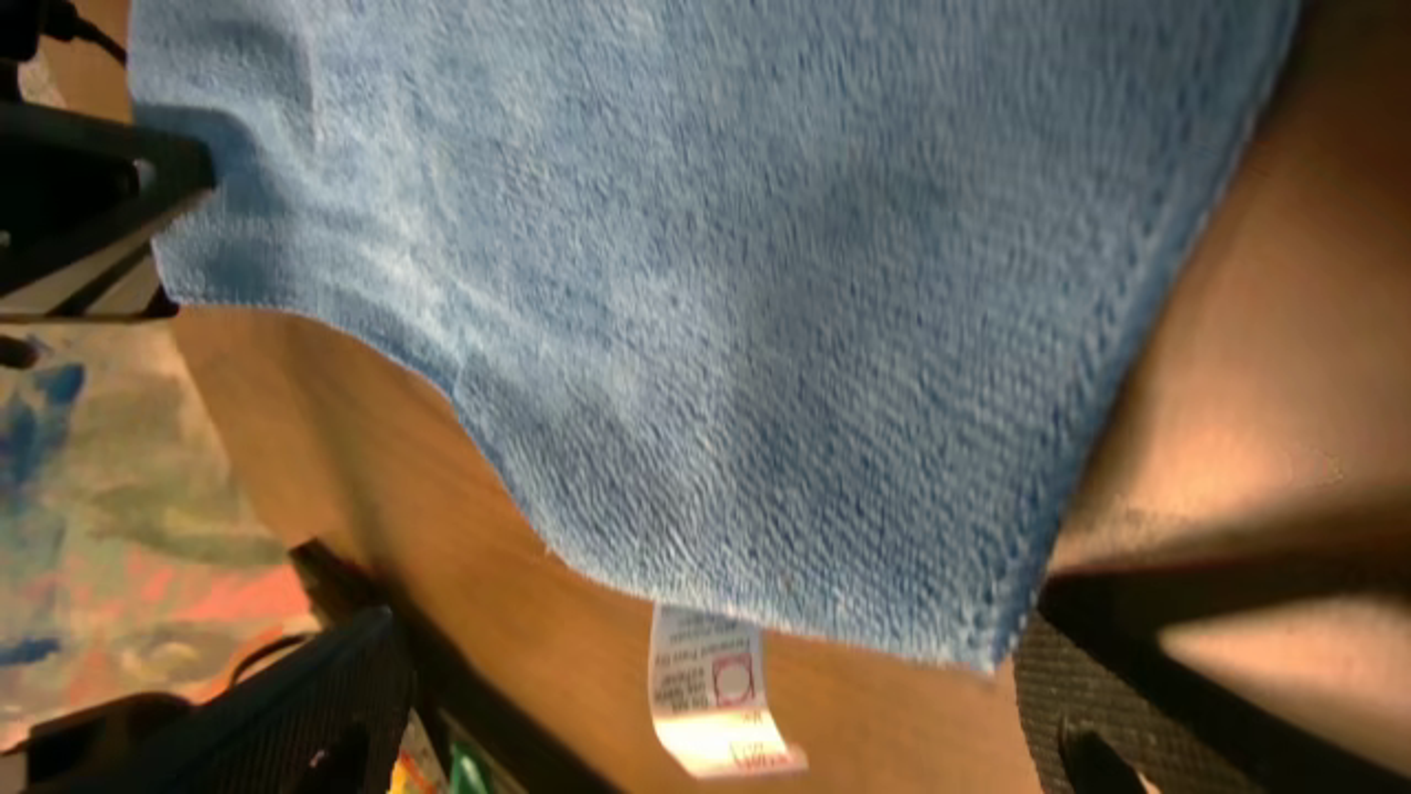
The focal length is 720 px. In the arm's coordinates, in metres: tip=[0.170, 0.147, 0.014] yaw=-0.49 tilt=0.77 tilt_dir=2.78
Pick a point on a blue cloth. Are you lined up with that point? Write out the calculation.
Blue cloth: pixel (761, 241)
Spot straight below the gripper: (793, 578)
Offset right in the picture ≈ -0.018 m
Offset up in the picture ≈ 0.046 m
Picture right, in the arm's axes = (cos(yaw), sin(yaw)) = (cos(-0.49), sin(-0.49)) = (0.882, -0.471)
Picture up, in the arm's axes = (-sin(yaw), cos(yaw)) = (0.471, 0.882)
Move = offset right × picture right + offset up × picture up = -0.018 × (0.882, -0.471) + 0.046 × (0.471, 0.882) = (0.006, 0.049) m
New position = tip + move = (0.170, 0.147) + (0.006, 0.049) = (0.176, 0.196) m
Length of the move = √(0.006² + 0.049²) = 0.049 m
Lined up (within 0.02 m)? 0.049 ≥ 0.02, so no
